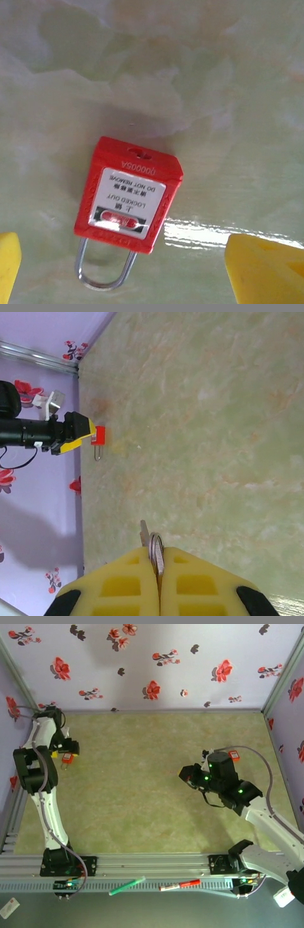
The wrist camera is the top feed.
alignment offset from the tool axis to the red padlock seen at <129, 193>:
Right 0.003 m, then up 0.005 m
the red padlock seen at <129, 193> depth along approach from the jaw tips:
0.016 m
